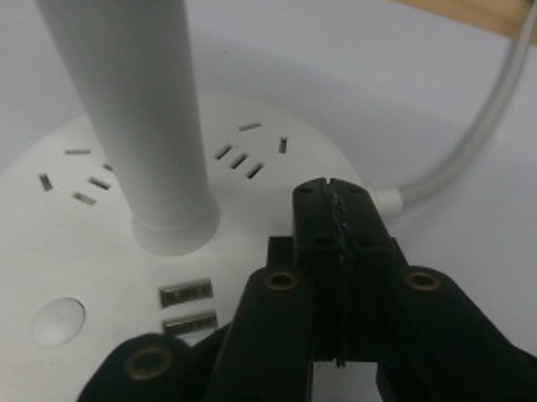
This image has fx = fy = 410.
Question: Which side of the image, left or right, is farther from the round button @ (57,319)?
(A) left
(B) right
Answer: B

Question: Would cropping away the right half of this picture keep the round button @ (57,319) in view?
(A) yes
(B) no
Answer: A

